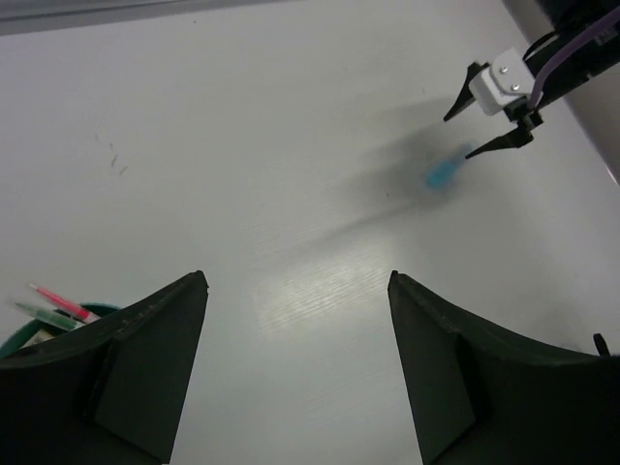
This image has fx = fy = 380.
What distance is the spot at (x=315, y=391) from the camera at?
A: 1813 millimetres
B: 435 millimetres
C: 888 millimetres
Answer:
B
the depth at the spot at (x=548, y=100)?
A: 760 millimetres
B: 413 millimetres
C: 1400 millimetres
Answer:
B
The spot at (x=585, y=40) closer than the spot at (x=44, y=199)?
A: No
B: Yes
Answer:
B
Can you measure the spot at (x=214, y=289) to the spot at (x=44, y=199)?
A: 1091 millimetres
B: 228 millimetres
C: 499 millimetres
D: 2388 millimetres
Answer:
B
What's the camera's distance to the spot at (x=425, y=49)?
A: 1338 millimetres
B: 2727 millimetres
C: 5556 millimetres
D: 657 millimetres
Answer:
D
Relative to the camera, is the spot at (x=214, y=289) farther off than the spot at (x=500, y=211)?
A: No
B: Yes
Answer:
A
